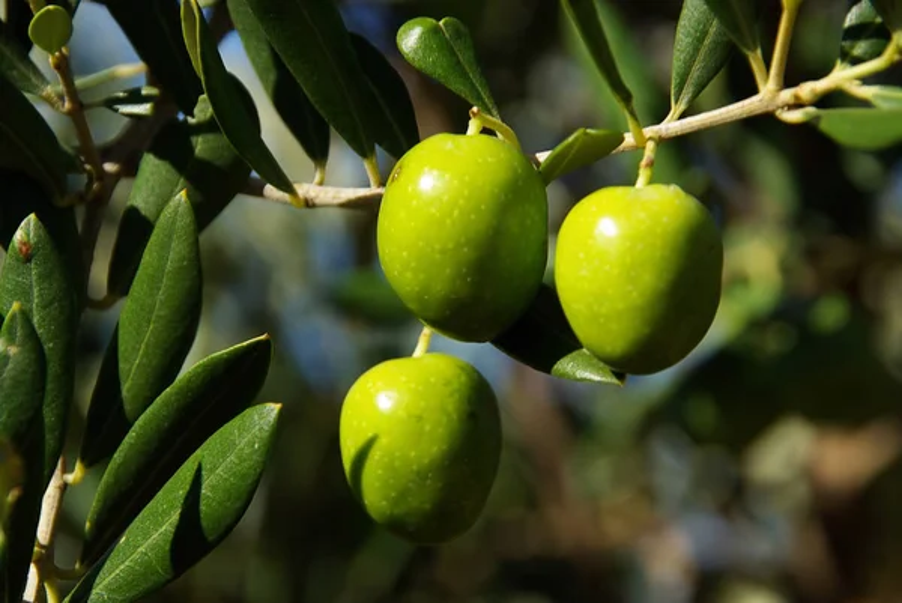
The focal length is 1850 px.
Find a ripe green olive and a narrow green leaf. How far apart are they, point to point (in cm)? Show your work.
Ripe green olive: at (463, 233), depth ≈ 21.1 cm
Narrow green leaf: at (149, 333), depth ≈ 22.8 cm
Gap across the image ≈ 4.0 cm
Depth gap = 22.8 − 21.1 = 1.7 cm
Total distance = √(gap across the image² + depth gap²) = √(4.0² + 1.7²) = 4.3 cm
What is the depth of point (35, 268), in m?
0.22
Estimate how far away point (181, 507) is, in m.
0.21
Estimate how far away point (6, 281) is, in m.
0.22
